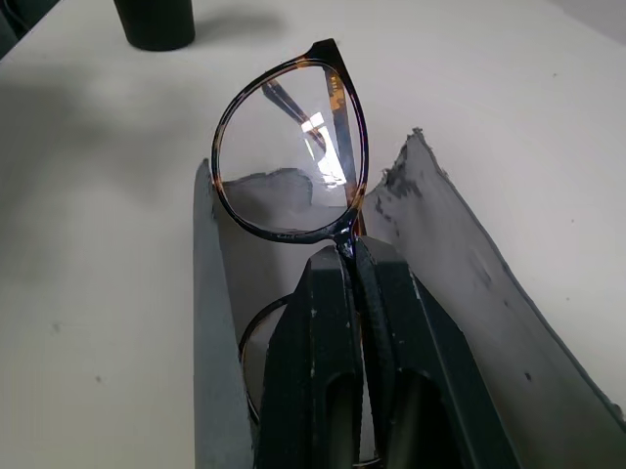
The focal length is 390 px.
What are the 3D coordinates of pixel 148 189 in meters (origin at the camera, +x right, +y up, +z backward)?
(-0.085, 0.023, -0.205)

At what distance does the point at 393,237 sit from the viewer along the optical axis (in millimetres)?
172

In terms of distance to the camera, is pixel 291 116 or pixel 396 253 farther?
pixel 291 116

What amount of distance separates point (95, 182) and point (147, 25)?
0.588 feet

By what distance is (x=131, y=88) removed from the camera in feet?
0.927

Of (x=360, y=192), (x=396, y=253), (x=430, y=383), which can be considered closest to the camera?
(x=430, y=383)

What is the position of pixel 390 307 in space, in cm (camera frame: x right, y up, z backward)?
(1.5, -1.3, -6.8)

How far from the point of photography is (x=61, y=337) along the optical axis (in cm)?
14.5

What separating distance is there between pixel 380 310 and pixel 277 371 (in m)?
0.021

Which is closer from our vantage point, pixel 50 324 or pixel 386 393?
pixel 386 393

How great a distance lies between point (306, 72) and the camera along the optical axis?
11.2 cm

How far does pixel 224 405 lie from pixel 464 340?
0.062 metres

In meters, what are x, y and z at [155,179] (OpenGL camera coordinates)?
(-0.084, 0.029, -0.211)

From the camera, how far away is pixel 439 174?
0.176 meters

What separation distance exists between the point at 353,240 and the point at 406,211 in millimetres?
76

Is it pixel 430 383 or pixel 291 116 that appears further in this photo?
pixel 291 116

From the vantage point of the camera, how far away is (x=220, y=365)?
10.3 cm

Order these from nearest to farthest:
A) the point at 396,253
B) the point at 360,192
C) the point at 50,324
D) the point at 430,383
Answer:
the point at 430,383 < the point at 396,253 < the point at 360,192 < the point at 50,324

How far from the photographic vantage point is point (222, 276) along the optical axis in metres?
0.124

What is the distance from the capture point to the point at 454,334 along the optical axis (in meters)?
0.066

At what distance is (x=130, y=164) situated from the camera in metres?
0.219
